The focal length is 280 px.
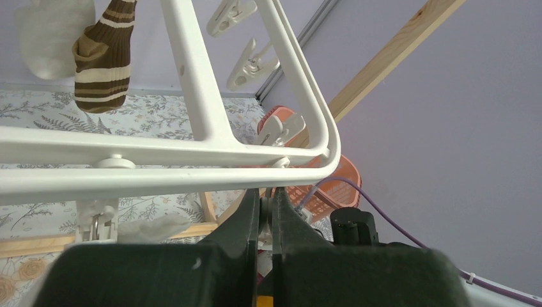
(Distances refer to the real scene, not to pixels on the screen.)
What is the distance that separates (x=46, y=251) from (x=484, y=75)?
89.7 cm

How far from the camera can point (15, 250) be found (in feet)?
1.25

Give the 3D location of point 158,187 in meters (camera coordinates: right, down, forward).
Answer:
(-0.036, 0.010, 0.087)

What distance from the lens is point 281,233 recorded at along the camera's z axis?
84mm

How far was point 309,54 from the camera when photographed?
899 mm

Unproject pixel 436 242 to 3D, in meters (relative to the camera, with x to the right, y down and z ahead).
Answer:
(0.436, 0.228, 0.724)

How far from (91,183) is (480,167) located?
30.74 inches

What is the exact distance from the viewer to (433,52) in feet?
2.21

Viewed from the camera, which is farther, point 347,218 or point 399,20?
point 399,20

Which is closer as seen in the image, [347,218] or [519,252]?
[347,218]

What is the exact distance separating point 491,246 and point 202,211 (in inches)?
26.82

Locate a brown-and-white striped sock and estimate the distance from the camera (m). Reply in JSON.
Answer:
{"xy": [102, 57], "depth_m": 0.335}

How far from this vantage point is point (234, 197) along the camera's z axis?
0.67 metres

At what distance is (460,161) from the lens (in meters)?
0.67

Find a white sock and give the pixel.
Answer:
(54, 29)

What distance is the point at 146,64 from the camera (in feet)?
2.19

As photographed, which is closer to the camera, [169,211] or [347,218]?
[347,218]

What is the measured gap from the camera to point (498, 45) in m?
0.59

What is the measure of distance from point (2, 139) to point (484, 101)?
78.6 centimetres
